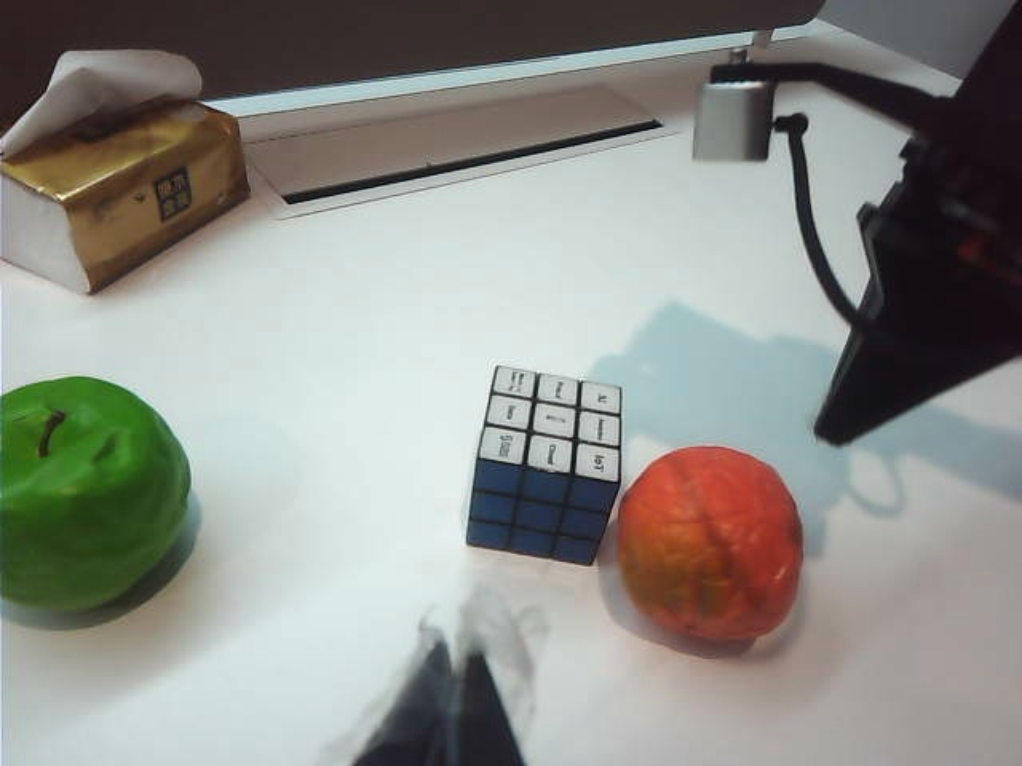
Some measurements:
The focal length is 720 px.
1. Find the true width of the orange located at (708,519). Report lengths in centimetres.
Approx. 6.6 cm
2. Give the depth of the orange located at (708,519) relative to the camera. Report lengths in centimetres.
Approx. 25.9 cm
